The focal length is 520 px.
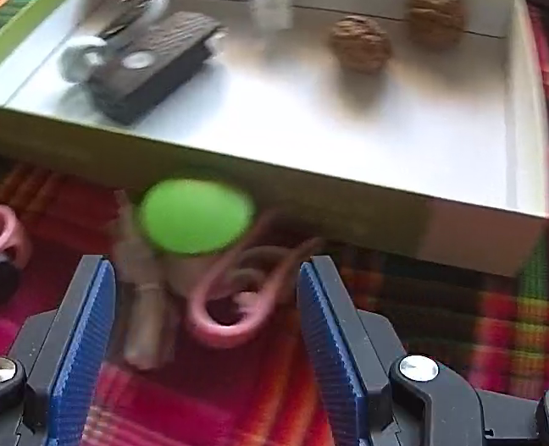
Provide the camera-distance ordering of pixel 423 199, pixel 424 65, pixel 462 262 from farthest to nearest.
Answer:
pixel 424 65 > pixel 462 262 > pixel 423 199

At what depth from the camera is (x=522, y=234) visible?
0.149 meters

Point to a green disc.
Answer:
(197, 215)

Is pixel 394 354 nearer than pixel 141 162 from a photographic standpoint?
Yes

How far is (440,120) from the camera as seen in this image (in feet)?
0.695

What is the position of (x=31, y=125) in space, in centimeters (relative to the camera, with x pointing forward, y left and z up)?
(17.9, 9.1, 3.5)

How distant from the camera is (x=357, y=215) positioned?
0.163m

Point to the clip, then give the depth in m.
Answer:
[2,232], 0.171 m

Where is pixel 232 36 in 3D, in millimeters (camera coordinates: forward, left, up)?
(252, 20, 94)

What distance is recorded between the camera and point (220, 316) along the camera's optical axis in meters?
0.160

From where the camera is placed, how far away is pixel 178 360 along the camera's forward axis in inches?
6.24

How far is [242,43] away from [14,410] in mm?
215

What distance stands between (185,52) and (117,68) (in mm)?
30

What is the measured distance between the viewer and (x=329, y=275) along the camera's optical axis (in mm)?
113

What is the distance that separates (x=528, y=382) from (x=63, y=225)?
17.4 cm

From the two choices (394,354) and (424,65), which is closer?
(394,354)

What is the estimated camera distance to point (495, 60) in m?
0.234

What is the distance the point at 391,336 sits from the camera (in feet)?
0.313

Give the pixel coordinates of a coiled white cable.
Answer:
(146,316)
